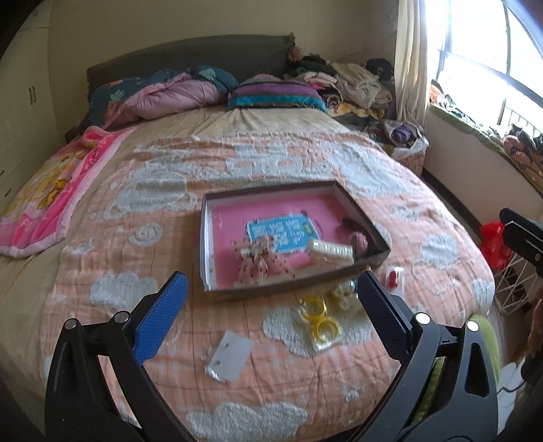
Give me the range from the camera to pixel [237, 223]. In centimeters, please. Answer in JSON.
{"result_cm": 40.5}
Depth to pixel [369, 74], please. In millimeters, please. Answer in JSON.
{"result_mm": 1496}
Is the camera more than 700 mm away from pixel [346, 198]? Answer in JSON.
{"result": false}
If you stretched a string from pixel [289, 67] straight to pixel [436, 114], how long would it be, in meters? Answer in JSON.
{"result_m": 1.445}
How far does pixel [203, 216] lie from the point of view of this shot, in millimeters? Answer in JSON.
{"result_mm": 376}
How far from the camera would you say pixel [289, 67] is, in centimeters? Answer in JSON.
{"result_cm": 165.9}
